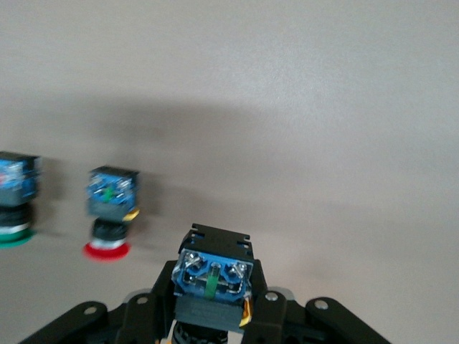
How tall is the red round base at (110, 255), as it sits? Approx. 0.032 metres.
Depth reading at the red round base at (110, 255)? Approx. 0.243 metres.
